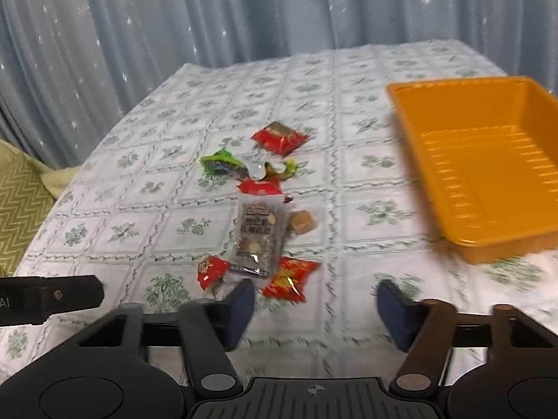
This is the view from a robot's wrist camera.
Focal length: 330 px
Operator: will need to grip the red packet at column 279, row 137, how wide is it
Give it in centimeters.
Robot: 4.0
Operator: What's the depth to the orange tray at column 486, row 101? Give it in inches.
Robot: 15.2
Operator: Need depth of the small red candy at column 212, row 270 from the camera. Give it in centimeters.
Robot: 26.9
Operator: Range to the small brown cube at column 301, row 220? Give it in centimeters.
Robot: 31.4
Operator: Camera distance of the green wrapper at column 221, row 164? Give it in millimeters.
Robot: 394
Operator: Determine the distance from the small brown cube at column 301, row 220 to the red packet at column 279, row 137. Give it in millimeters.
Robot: 148
